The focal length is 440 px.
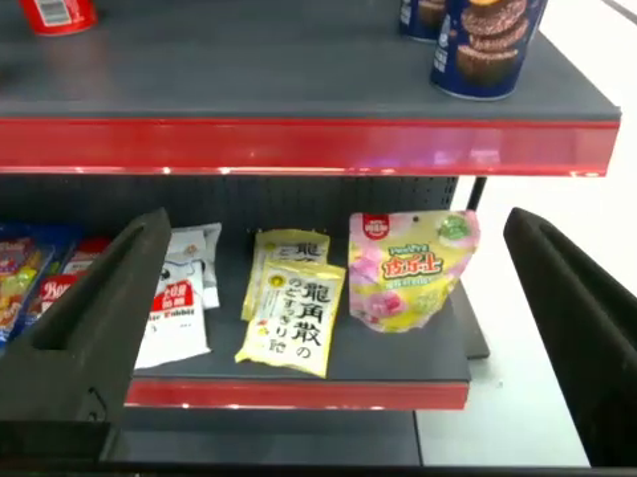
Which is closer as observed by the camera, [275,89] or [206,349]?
[275,89]

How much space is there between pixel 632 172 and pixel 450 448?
4.954 ft

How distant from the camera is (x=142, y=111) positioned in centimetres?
30.8

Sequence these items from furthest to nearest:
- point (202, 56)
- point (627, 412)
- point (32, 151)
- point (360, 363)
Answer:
point (360, 363)
point (202, 56)
point (32, 151)
point (627, 412)

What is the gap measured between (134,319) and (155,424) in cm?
101.6

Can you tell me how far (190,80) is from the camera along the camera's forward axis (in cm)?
35.1

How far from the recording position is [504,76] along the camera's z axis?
1.045 ft

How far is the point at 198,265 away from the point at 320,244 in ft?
0.71

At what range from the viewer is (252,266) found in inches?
29.41

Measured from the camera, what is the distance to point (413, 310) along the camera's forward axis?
0.66 meters

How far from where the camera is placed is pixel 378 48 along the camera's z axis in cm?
40.1

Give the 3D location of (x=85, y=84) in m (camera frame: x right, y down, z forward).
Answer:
(-0.188, -0.125, 0.347)

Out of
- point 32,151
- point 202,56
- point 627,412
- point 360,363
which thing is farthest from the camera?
point 360,363

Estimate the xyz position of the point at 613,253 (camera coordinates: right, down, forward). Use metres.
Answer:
(1.074, 0.056, 1.622)

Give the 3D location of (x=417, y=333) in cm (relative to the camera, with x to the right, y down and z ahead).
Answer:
(15.5, 15.0, 68.7)

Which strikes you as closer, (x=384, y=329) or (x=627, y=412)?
(x=627, y=412)

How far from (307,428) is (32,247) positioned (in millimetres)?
676

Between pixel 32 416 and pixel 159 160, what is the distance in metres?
0.28

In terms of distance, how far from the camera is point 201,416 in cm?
98.9

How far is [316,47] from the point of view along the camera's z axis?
40.4 centimetres

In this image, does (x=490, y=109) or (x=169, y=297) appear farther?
(x=169, y=297)

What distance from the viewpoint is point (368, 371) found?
63.5cm

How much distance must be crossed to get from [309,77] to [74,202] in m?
0.60
